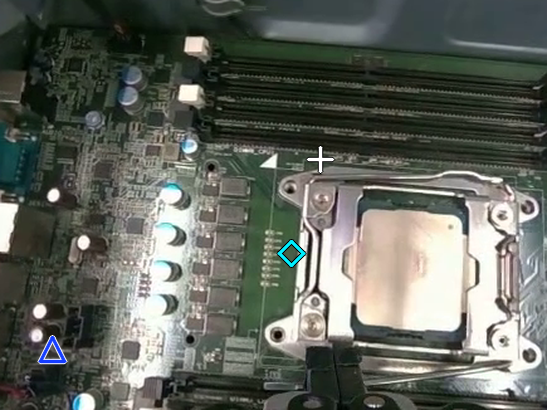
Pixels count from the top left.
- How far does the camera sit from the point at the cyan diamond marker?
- 19.3 cm.
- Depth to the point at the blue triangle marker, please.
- 19.0 cm.
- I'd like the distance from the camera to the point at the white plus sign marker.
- 19.8 cm.
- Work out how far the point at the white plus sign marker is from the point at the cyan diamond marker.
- 3.9 cm.
